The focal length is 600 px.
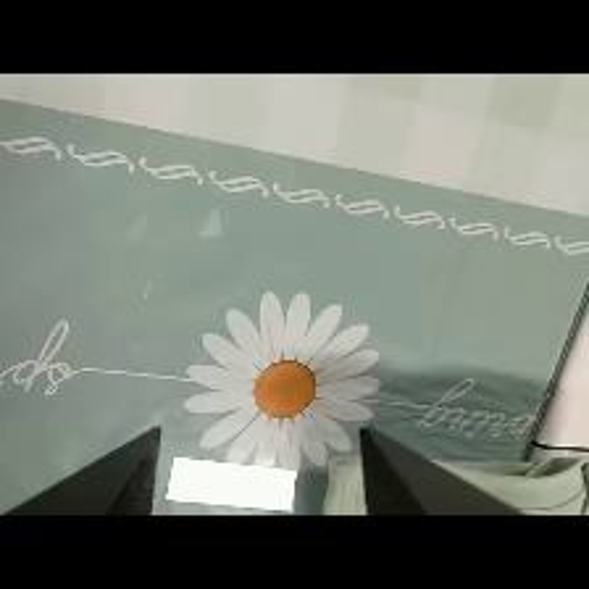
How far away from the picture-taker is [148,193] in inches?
12.59

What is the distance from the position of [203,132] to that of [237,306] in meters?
0.10

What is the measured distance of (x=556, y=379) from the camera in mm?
394

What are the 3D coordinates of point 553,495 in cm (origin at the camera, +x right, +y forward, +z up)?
(19.0, 38.7, -10.7)

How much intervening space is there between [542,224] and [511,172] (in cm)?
4.0

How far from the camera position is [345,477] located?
15.72 inches

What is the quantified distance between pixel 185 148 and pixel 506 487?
29.0 cm

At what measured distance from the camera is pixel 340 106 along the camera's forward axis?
0.32 m

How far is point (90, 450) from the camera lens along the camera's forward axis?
36.5 cm

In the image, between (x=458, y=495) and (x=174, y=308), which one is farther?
(x=174, y=308)

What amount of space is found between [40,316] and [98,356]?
0.126 ft

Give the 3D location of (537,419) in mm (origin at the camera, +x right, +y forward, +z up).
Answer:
(188, 404, -61)

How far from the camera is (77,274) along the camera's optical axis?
12.91 inches

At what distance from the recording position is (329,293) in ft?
1.18

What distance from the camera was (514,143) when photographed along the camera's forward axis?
1.136 ft

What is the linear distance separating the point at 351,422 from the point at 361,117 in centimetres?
18.6

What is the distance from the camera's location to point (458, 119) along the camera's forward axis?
0.34 m

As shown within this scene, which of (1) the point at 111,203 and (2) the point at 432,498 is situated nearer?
(2) the point at 432,498

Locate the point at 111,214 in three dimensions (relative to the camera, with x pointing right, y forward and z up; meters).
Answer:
(-0.077, 0.320, 0.061)

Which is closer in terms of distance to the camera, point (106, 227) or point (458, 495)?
point (458, 495)

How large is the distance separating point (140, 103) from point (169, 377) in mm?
152
